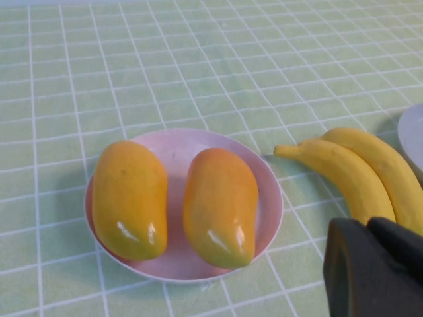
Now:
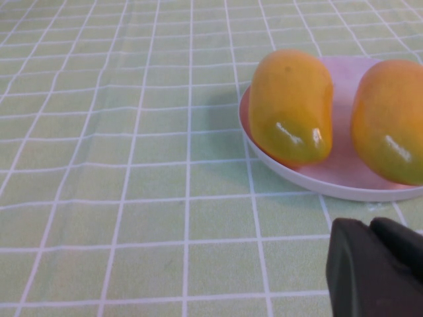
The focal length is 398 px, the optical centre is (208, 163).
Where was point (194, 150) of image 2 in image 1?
[44, 249]
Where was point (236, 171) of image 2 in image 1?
[87, 267]
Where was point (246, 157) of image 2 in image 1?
[96, 249]
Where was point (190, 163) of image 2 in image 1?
[41, 265]
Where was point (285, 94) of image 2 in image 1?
[122, 199]
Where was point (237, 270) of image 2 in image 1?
out of view
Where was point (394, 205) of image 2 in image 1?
[221, 280]
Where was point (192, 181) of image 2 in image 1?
[44, 287]
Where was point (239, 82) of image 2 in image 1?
[86, 158]
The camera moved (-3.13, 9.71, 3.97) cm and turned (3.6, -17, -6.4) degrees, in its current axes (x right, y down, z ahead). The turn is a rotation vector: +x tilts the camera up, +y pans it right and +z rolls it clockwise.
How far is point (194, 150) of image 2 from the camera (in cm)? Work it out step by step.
Match in image 1: (44, 249)
Lens distortion: small
With the camera's turn undone = (44, 249) rotated by (-3.6, 17, 6.4) degrees = (160, 257)
Shift in y = 257 - 150 = 107 px
Pixels from centre = 257 - 163 = 94 px
Depth = (focal length * move down - pixels from centre * move ahead) / shift = (398 * 9.71 - 94 * 3.97) / 107 = (3864.58 - 373.18) / 107 = 3491.4 / 107 = 32.6 cm
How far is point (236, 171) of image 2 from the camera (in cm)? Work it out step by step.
Match in image 1: (87, 267)
Lens distortion: small
With the camera's turn undone = (87, 267) rotated by (-3.6, 17, 6.4) degrees = (196, 281)
Shift in y = 281 - 171 = 110 px
Pixels from centre = 281 - 163 = 118 px
Depth = (focal length * move down - pixels from centre * move ahead) / shift = (398 * 9.71 - 118 * 3.97) / 110 = (3864.58 - 468.46) / 110 = 3396.12 / 110 = 30.9 cm
